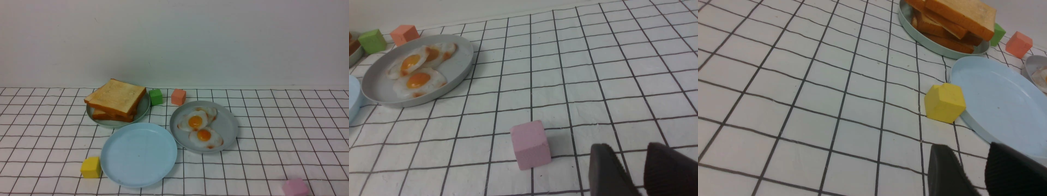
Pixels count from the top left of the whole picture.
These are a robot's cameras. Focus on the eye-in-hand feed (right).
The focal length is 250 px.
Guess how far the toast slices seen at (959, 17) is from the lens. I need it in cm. I'd say 37.7 centimetres.
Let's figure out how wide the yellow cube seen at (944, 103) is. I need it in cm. My estimate is 4.7 centimetres.
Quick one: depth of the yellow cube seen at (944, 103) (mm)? Estimated at 284 millimetres.
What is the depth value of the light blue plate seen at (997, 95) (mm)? It's 386 millimetres away.
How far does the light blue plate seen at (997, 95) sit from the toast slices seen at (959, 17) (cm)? That's roughly 13.6 centimetres.
